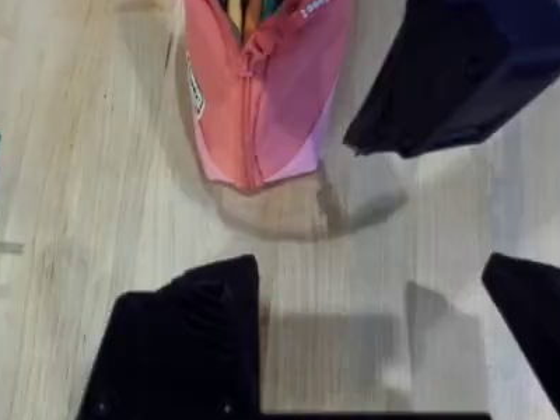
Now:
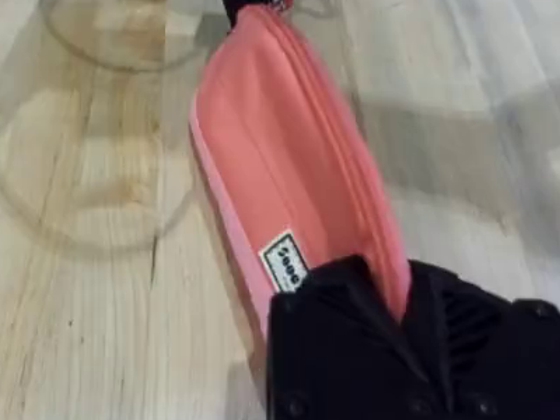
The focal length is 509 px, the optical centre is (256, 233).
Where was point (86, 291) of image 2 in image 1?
[117, 75]
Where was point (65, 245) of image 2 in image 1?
[103, 39]
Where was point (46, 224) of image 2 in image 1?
[91, 22]
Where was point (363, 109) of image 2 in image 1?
out of view
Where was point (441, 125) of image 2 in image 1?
out of view
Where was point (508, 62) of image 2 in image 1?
out of view
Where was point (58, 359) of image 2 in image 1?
[95, 120]
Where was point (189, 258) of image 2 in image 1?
hidden
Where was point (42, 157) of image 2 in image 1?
out of view
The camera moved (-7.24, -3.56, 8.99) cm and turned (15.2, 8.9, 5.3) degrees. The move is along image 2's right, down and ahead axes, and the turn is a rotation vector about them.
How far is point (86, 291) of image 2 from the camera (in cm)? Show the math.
In image 1: (117, 75)
Lens distortion: small
Without the rotation = (117, 75) rotated by (-15.2, -8.9, -5.3) degrees = (27, 227)
Parallax in y = 227 - 291 = -64 px
Pixels from centre = 227 - 233 = -6 px
Depth = (focal length * move down - pixels from centre * move ahead) / parallax = (509 * (-3.56) - (-6) * 8.99) / (-64) = (-1812.04 - (-53.94)) / (-64) = -1758.1 / (-64) = 27.5 cm
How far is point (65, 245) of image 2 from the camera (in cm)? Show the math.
In image 1: (103, 39)
Lens distortion: small
Without the rotation = (103, 39) rotated by (-15.2, -8.9, -5.3) degrees = (12, 194)
Parallax in x = 12 - 65 = -53 px
Pixels from centre = 12 - 256 = -244 px
Depth = (focal length * move right - pixels from centre * move ahead) / parallax = (509 * (-7.24) - (-244) * 8.99) / (-53) = (-3685.16 - (-2193.56)) / (-53) = -1491.6 / (-53) = 28.1 cm
